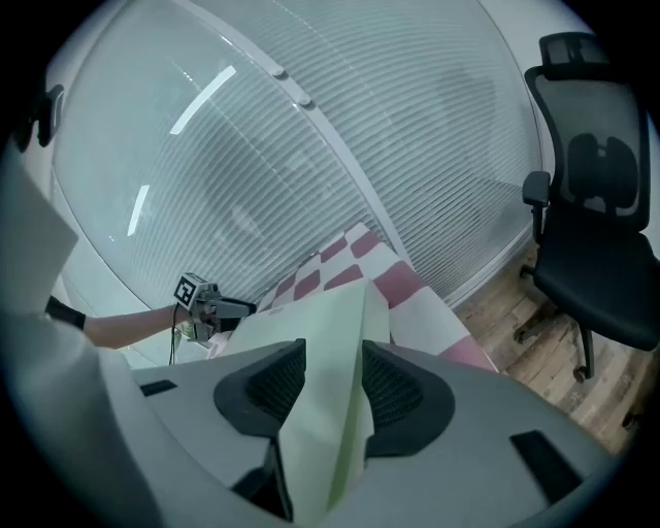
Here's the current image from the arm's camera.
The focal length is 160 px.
(1) Say which is nearer to the lens: the point at x=263, y=319 or the point at x=304, y=238. Answer in a sentence.
Solution: Measured from the camera, the closer of the point at x=263, y=319 and the point at x=304, y=238 is the point at x=263, y=319.
(2) Depth to the point at x=283, y=231, please. Roughly is fine. Answer in a sentence.
Solution: The distance from the camera to the point at x=283, y=231 is 0.46 m.
(3) Tell me the distance from the viewpoint to the point at x=352, y=221. Roughly is fine. Answer in a sentence.
Solution: The distance between the lens and the point at x=352, y=221 is 0.47 m.
(4) What's the camera's distance to the point at x=418, y=291? Roughly is fine. Answer in a sentence.
Solution: Seen from the camera, the point at x=418, y=291 lies at a depth of 0.18 m.
(5) How far is the point at x=242, y=202 from where the picture was taken? Roughly is fine. Answer in a sentence.
Solution: The depth of the point at x=242, y=202 is 0.40 m.
(6) please estimate depth for the point at x=270, y=305
Roughly is fine. Answer in a sentence.
Solution: In this image, the depth of the point at x=270, y=305 is roughly 0.42 m.
(7) Using depth, how far is the point at x=352, y=221 from the point at x=242, y=202? Roughly is fine. Answer in a sentence.
Solution: Between the point at x=352, y=221 and the point at x=242, y=202, the distance is 0.33 m.
